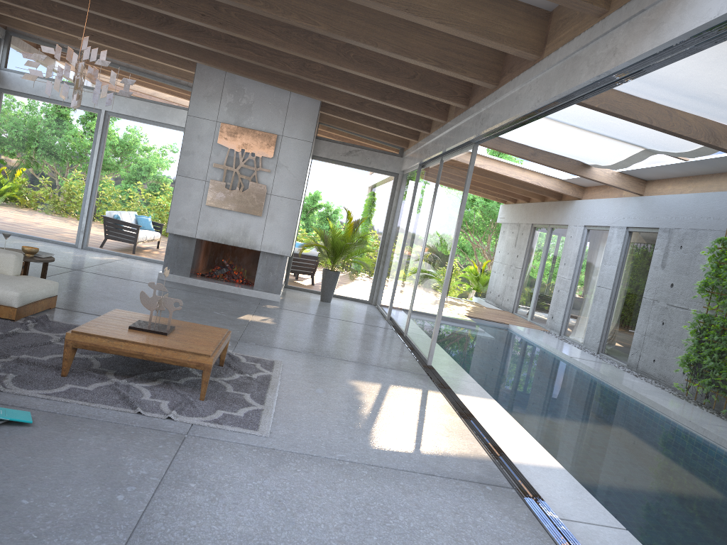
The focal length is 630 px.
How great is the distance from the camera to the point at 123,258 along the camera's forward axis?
39.2 ft

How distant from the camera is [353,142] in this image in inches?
490

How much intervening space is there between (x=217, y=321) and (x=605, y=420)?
183 inches

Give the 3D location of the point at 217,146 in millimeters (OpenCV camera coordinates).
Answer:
(-2351, -2030, 10144)

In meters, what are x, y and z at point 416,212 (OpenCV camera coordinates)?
(0.89, -1.01, 10.62)

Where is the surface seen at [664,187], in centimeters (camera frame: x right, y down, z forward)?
(528, -149, 1102)

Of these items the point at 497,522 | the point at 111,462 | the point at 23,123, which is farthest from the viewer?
the point at 23,123

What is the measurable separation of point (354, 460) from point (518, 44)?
3.51m

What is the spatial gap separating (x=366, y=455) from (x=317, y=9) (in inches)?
167

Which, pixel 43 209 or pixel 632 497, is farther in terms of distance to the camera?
pixel 43 209

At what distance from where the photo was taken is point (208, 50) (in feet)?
30.9

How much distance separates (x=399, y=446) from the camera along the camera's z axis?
4518 mm

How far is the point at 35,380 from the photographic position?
170 inches

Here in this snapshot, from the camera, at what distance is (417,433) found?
491cm

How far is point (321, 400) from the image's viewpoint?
17.3 feet

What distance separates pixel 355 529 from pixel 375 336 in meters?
5.84

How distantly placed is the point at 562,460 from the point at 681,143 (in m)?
4.95

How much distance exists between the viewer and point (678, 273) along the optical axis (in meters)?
9.98

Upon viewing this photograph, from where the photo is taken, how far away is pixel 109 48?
11.4 metres

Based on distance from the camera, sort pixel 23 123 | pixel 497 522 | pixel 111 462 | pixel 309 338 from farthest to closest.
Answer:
pixel 23 123 → pixel 309 338 → pixel 497 522 → pixel 111 462

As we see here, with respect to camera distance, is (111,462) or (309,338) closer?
(111,462)

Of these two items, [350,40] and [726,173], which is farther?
[726,173]

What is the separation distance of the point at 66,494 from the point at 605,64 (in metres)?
3.85
